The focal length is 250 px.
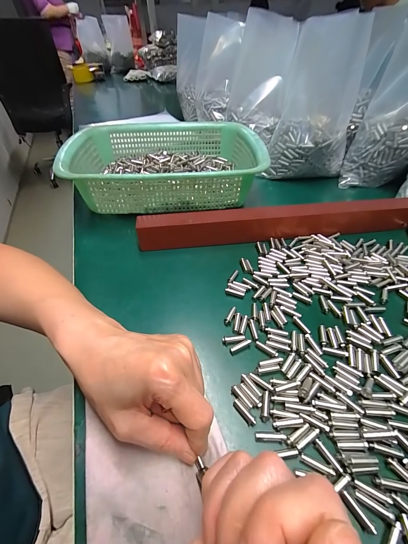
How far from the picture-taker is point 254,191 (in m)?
0.493

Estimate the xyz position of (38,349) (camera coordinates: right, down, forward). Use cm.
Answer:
(-40.4, 19.0, 60.8)

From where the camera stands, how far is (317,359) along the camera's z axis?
0.704 feet

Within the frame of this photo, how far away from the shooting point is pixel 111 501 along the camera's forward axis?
0.152m

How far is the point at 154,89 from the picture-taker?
48.37 inches

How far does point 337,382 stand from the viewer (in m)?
0.200

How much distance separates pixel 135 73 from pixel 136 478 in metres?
1.515

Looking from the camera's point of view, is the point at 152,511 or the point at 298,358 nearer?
the point at 152,511

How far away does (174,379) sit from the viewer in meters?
0.144

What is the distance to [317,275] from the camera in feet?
0.937

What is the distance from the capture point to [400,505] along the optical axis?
5.85 inches

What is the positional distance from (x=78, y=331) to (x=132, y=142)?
41.5 centimetres

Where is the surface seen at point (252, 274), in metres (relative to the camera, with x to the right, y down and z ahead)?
(0.057, 0.003, 0.294)

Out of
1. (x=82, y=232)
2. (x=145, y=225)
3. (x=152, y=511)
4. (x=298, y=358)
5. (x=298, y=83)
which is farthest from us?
(x=298, y=83)

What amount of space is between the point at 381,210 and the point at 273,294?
20.0 centimetres

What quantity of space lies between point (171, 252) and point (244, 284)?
0.107 meters

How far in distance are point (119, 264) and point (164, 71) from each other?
124.7cm

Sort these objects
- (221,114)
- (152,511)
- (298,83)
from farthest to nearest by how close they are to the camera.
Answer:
(221,114)
(298,83)
(152,511)

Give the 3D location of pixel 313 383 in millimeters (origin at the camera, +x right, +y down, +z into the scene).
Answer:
(88, 91, 202)

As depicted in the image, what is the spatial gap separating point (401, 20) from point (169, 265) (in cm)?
50.0

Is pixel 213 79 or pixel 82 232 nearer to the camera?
pixel 82 232

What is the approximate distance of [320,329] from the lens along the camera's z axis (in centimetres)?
23.7

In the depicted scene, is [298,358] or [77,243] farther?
[77,243]
